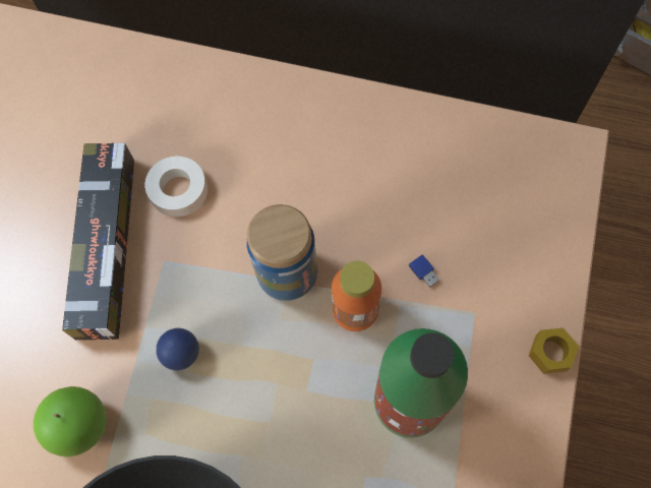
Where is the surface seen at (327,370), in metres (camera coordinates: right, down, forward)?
(0.002, 0.122, 0.722)

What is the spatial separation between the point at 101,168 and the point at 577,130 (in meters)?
0.506

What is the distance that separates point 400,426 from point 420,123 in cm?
34.0

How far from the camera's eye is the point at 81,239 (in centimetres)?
73.6

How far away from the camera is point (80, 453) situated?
67.5 centimetres

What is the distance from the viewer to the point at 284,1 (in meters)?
0.995

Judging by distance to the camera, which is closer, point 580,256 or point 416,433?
point 416,433

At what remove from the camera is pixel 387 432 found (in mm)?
699

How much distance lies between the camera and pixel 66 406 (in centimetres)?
66.1

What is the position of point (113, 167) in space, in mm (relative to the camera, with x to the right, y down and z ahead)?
(-213, -77, 764)

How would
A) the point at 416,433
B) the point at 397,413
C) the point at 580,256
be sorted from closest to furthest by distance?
the point at 397,413 → the point at 416,433 → the point at 580,256

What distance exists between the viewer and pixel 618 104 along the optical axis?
182.1 centimetres

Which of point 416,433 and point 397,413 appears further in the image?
point 416,433

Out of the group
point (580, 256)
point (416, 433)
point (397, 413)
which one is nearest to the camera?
point (397, 413)

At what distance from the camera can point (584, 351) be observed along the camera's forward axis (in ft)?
5.248

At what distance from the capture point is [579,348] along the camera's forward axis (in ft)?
2.376

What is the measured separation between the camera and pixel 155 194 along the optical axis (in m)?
0.774

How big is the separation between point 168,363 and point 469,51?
1.892 feet

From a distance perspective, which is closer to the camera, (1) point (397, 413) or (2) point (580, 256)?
(1) point (397, 413)

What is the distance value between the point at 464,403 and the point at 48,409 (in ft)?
1.231

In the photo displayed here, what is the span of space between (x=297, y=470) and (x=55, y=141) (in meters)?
0.434

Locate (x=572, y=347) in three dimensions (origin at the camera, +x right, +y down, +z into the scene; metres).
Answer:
(0.234, 0.098, 0.704)

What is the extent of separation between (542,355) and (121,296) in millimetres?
413
